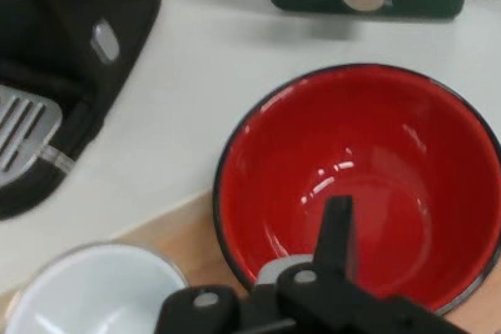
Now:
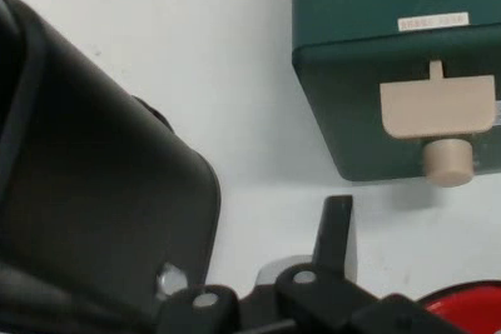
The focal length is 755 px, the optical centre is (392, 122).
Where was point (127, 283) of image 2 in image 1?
[67, 8]
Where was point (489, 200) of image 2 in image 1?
[396, 41]
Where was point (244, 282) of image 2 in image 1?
[169, 72]
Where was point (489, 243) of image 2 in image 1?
hidden
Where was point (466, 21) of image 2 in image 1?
out of view
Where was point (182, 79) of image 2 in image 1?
out of view
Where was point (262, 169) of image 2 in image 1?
out of view
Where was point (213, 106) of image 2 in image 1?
out of view
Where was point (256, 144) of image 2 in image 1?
out of view
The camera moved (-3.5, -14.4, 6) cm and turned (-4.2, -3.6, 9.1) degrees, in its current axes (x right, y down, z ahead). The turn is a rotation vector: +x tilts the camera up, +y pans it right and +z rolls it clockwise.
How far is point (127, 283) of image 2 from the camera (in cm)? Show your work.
Same point in image 1: (67, 8)
Lens distortion: small
With the camera's turn undone = (67, 8) rotated by (4.2, 3.6, -9.1) degrees = (100, 3)
Parallax in y = 3 - 283 = -280 px
Pixels from centre = 3 - 122 = -119 px
Depth = (focal length · move down - pixels from centre · move ahead) / parallax = (755 · (-14.4) - (-119) · 6) / (-280) = (-10872 - (-714)) / (-280) = -10158 / (-280) = 36.3 cm
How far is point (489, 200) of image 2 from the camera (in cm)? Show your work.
Same point in image 1: (396, 41)
Lens distortion: small
With the camera's turn undone = (396, 41) rotated by (4.2, 3.6, -9.1) degrees = (426, -19)
Parallax in y = -19 - 200 = -219 px
Pixels from centre = -19 - 122 = -141 px
Depth = (focal length · move down - pixels from centre · move ahead) / parallax = (755 · (-14.4) - (-141) · 6) / (-219) = (-10872 - (-846)) / (-219) = -10026 / (-219) = 45.8 cm
